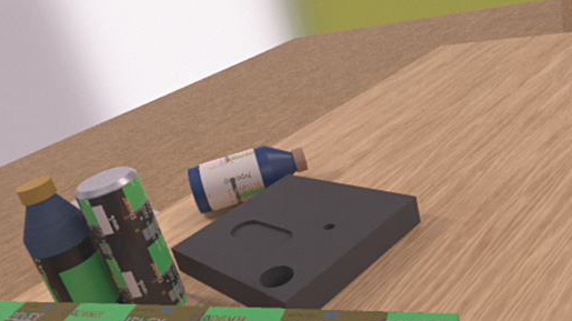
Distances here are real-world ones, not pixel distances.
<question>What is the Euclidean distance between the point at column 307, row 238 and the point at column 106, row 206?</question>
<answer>6.8 inches</answer>
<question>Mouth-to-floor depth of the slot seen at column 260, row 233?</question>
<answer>0.2 inches</answer>
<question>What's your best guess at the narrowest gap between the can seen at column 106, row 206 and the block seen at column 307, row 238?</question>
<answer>0.7 inches</answer>
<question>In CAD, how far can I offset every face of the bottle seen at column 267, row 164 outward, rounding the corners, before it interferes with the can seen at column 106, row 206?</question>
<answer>5.3 inches</answer>
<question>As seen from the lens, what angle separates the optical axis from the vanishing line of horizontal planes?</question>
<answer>20 degrees</answer>
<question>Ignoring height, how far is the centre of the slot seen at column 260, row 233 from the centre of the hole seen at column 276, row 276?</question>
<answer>3.1 inches</answer>
